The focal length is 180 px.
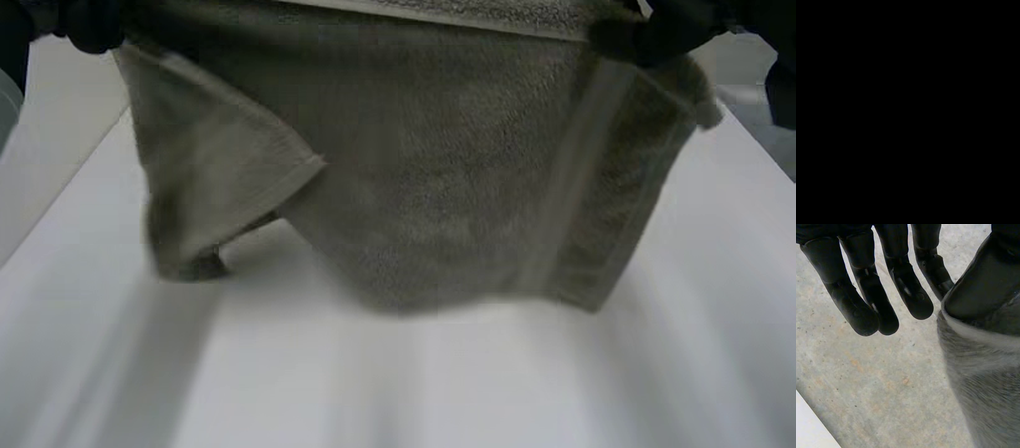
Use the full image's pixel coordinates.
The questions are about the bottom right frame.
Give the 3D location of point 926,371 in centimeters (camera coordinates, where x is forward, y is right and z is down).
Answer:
(68.7, 7.0, 13.5)

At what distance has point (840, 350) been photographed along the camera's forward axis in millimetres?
714

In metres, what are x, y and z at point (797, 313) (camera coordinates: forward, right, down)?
(0.738, -0.434, -0.090)

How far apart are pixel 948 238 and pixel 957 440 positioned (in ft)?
2.707

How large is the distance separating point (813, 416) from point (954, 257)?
2.728 feet

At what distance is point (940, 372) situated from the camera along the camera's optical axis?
0.685 m

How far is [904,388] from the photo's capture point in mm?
677

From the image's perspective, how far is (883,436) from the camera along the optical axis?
2.122 ft

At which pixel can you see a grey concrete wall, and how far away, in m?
(885,387), 0.681 m

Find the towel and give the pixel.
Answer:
(1010, 401)

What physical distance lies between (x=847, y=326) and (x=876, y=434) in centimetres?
41.5

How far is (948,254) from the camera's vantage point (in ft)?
2.589

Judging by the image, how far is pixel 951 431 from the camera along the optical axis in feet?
2.099

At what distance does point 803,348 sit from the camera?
0.717m

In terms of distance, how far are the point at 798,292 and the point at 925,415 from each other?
68.9cm

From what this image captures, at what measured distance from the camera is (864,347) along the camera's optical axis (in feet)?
2.340
